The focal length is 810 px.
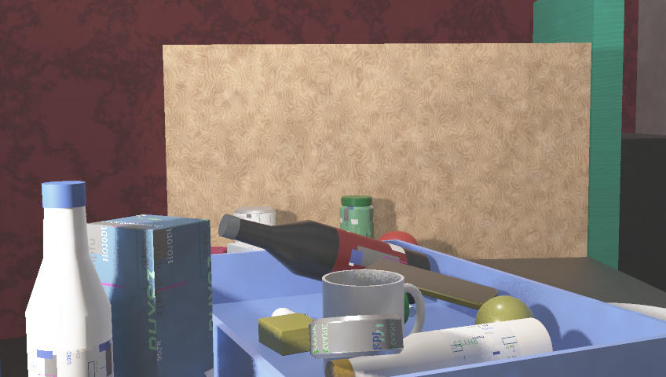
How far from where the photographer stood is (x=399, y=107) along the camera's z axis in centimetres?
152.5

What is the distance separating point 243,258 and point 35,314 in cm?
62.0

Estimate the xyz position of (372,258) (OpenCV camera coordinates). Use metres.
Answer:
(0.054, 0.094, 1.095)

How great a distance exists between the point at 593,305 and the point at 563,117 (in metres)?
0.75

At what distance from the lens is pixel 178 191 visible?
1.51m

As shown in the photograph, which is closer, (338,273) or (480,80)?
(338,273)

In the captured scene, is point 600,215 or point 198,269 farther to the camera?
point 600,215

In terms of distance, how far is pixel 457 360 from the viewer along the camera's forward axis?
0.78 meters

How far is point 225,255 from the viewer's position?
1.18 metres

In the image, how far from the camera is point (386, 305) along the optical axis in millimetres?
820

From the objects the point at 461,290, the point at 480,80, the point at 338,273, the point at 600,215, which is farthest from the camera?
the point at 600,215

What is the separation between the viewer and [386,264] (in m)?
1.03

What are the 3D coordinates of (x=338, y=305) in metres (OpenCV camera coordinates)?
(0.006, 0.119, 0.823)

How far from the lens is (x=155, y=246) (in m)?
0.62

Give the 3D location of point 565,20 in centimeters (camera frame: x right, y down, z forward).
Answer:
(58.8, -42.5, 204.6)

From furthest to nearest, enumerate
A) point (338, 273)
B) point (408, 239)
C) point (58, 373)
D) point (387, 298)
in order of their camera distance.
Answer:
point (408, 239) > point (338, 273) > point (387, 298) > point (58, 373)

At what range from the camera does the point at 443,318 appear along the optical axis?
108.4 cm

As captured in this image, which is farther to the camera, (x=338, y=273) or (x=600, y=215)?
(x=600, y=215)

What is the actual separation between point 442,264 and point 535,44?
58.2 centimetres

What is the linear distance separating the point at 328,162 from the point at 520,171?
1.209 feet

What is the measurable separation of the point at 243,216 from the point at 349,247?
368 mm

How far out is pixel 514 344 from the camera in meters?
0.81

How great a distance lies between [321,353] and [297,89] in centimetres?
86.4
